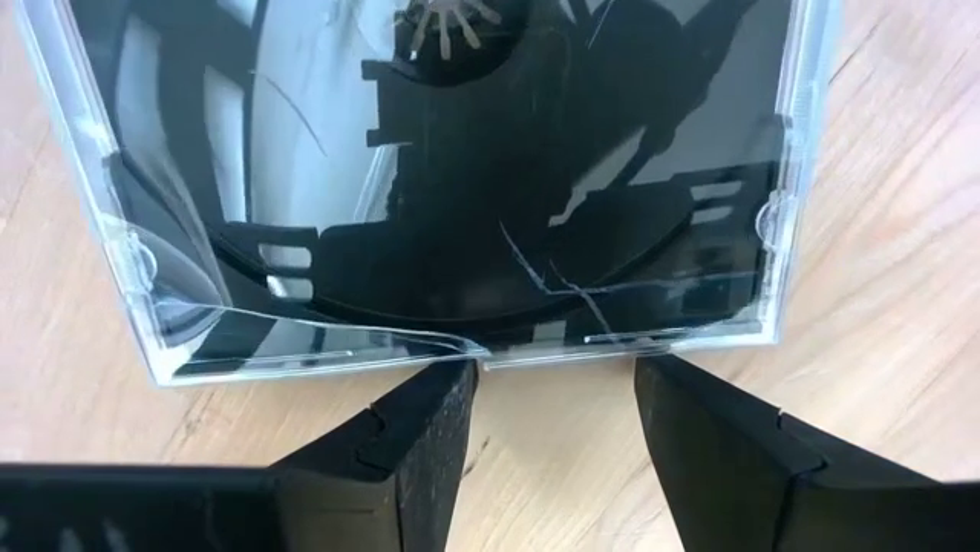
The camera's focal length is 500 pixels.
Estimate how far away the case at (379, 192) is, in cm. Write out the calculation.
True span ≈ 14.4 cm
Endpoints: (81, 192), (806, 192)
Apparent span = 806 − 81 = 725 px
Depth = focal length × true span ÷ apparent span = 500 × 14.4 ÷ 725 = 9.9 cm
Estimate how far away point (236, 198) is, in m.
0.097
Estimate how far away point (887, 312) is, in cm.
10.8
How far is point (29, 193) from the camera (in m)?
0.094
